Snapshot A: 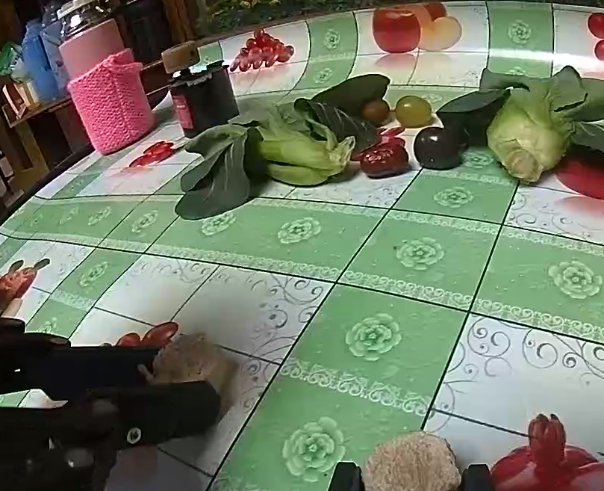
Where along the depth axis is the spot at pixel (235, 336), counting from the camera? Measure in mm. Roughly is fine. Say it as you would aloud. one hundred eighty-eight millimetres
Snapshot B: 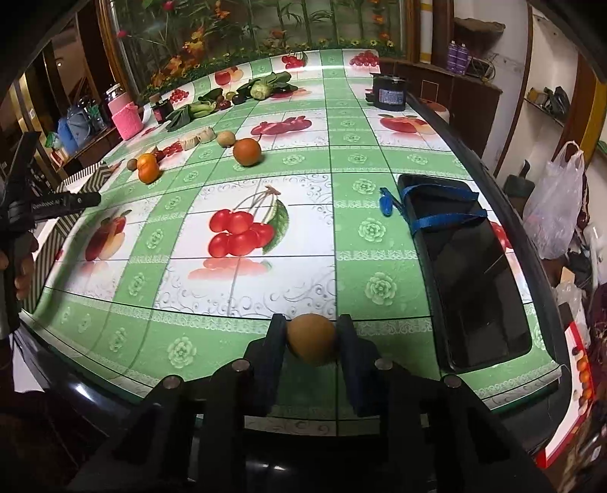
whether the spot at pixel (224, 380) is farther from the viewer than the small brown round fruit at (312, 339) no
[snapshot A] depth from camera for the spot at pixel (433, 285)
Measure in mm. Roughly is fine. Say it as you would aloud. one hundred eighty-two millimetres
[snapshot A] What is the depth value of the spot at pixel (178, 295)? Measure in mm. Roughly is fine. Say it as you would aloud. two hundred twenty-three millimetres
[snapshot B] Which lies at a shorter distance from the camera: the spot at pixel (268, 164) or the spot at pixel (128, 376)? the spot at pixel (128, 376)
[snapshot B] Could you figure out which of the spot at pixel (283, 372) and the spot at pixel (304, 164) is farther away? the spot at pixel (304, 164)
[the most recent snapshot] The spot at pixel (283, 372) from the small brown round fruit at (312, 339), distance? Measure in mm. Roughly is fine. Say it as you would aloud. thirty millimetres
